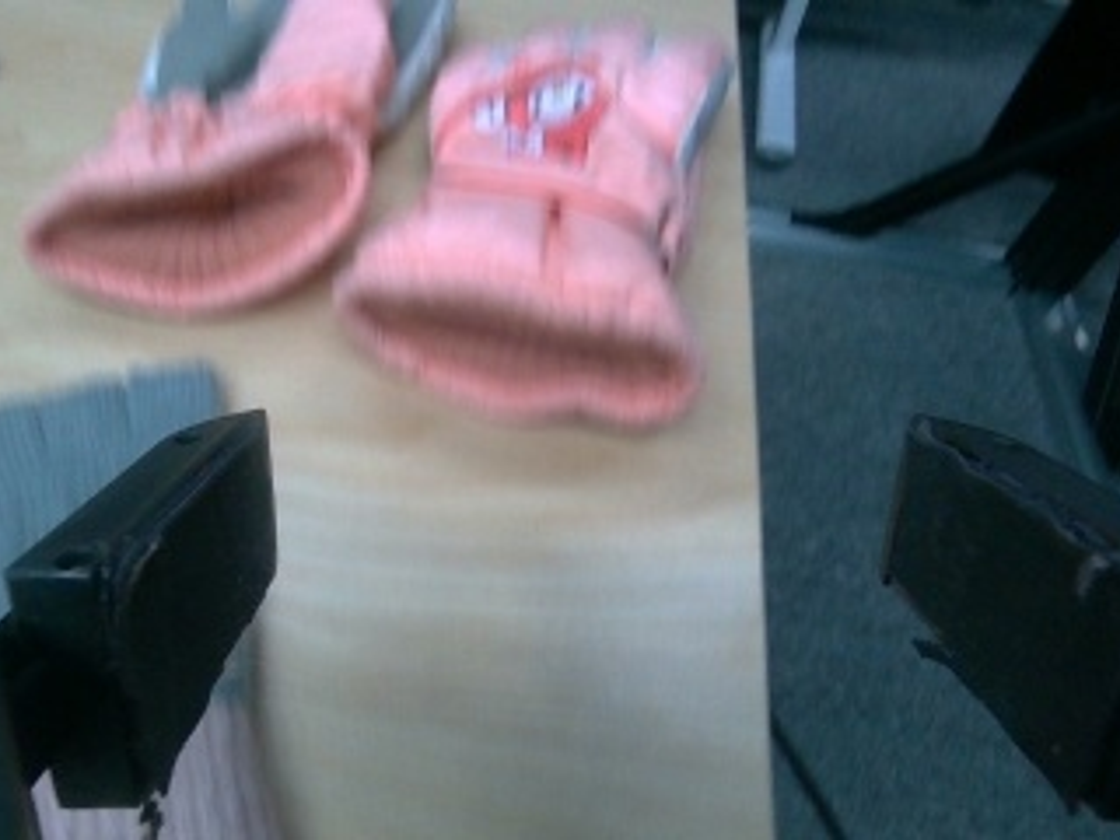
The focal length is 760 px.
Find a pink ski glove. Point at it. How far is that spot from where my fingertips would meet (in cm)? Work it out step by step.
Where the fingertips would meet: at (562, 463), depth: about 11.2 cm
Pink ski glove: at (201, 211), depth: about 22.6 cm
Ahead = object depth - fingertip depth = 22.6 - 11.2 = 11.4 cm
Right of the fingertips: about -9.9 cm
Down from the fingertips: about -6.9 cm
Total distance = sqrt(ahead^2 + right^2 + down^2) = sqrt(11.4^2 + (-9.9)^2 + (-6.9)^2) = 16.6 cm
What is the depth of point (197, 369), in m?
0.214
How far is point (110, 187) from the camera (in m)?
0.207
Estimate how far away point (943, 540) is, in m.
0.082
